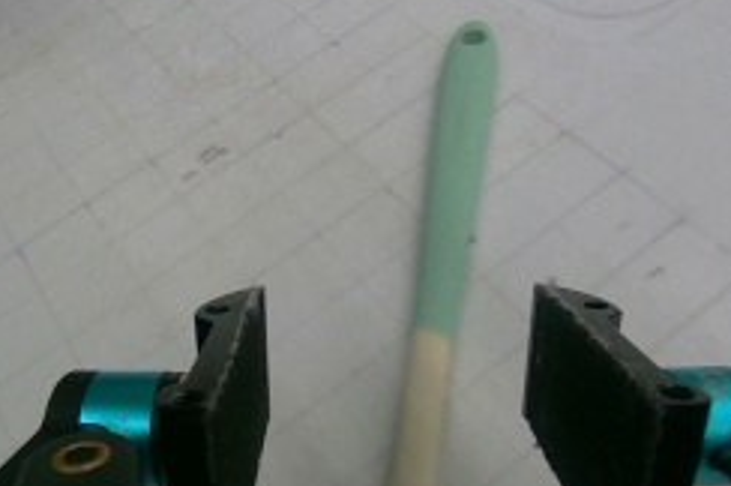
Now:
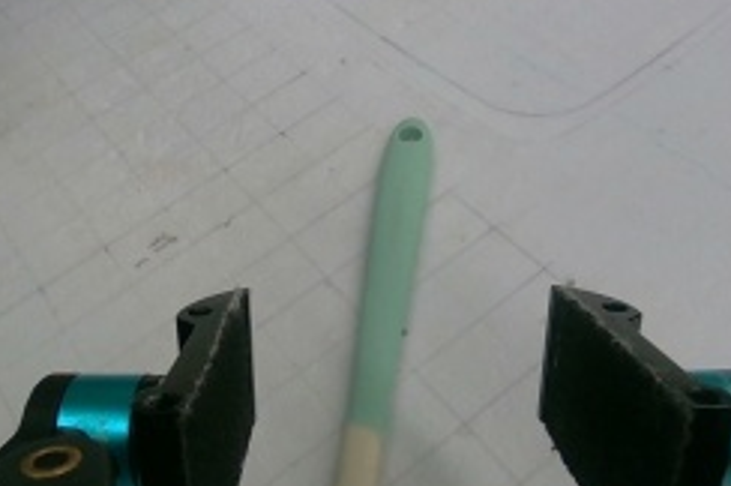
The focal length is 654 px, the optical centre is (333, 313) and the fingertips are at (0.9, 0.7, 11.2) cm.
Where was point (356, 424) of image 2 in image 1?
[423, 331]
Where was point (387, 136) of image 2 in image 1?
[448, 40]
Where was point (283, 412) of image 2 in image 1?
[344, 321]
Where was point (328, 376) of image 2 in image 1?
[391, 284]
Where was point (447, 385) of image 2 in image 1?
[519, 292]
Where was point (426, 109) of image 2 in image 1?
[489, 13]
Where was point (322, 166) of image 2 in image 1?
[378, 74]
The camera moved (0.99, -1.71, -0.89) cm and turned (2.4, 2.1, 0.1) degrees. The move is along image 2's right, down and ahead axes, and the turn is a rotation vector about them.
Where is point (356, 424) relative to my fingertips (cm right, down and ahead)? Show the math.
Same point in image 1: (423, 331)
Lens distortion: small
Without the rotation = (423, 331) rotated by (-2.4, -2.1, -0.1) degrees = (399, 358)
Disparity in y = 358 - 424 = -66 px
Pixels from centre = 358 - 313 = 45 px
Depth = (focal length * move down - pixels from centre * move ahead) / disparity = (654 * (-1.71) - 45 * (-0.89)) / (-66) = (-1118.34 - (-40.05)) / (-66) = -1078.29 / (-66) = 16.3 cm
Right of the camera = (x - centre x) * depth / focal length = (356 - 333) * 16.3 / 654 = 0.6 cm
Down from the camera = (y - centre y) * depth / focal length = (424 - 313) * 16.3 / 654 = 2.8 cm
From the fingertips = (right, down, depth) - fingertips = (0.6, 2.8, 16.3) - (0.9, 0.7, 11.2) = (-0.3, 2.1, 5.1) cm
Would closing now pinch that exact spot? no
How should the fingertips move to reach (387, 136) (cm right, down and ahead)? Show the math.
Same point in image 1: (448, 40)
Lens distortion: small
Without the rotation = (448, 40) rotated by (-2.4, -2.1, -0.1) degrees = (421, 73)
Disparity in y = 73 - 136 = -63 px
Pixels from centre = 73 - 313 = -240 px
Depth = (focal length * move down - pixels from centre * move ahead) / disparity = (654 * (-1.71) - (-240) * (-0.89)) / (-63) = (-1118.34 - 213.6) / (-63) = -1331.94 / (-63) = 21.1 cm
Right of the camera = (x - centre x) * depth / focal length = (387 - 333) * 21.1 / 654 = 1.7 cm
Down from the camera = (y - centre y) * depth / focal length = (136 - 313) * 21.1 / 654 = -5.7 cm
From the fingertips = (right, down, depth) - fingertips = (1.7, -5.7, 21.1) - (0.9, 0.7, 11.2) = (0.8, -6.4, 9.9) cm
Would closing now pinch that exact spot? no
